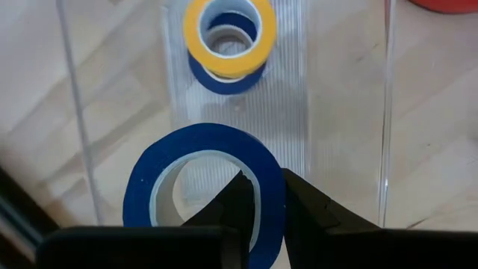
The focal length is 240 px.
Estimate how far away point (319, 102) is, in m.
0.221
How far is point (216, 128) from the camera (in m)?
0.094
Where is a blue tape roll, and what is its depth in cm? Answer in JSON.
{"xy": [228, 19], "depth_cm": 17.8}
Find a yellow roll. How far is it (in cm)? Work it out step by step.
Pixel: (233, 66)
Endpoints: (185, 39), (275, 39)
Size in pixels = 275 - 185 = 90 px
Physical size ~ 6.0 cm
Distance = focal length * physical size / size in pixels = 240 * 6.0 / 90 = 16.0 cm
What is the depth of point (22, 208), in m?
0.238
